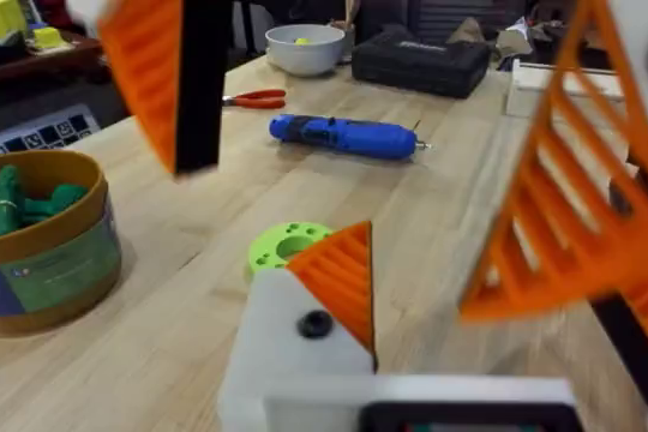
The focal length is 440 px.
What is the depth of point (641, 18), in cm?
7.9
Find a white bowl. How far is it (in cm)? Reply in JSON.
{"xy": [305, 49], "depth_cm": 78.5}
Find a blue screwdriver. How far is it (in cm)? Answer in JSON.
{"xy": [342, 133], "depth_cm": 57.9}
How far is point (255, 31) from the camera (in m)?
2.696
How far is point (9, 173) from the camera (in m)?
0.366
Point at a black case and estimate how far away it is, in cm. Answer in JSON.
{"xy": [418, 61], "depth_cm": 77.0}
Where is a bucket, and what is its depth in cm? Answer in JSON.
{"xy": [59, 259], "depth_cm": 32.4}
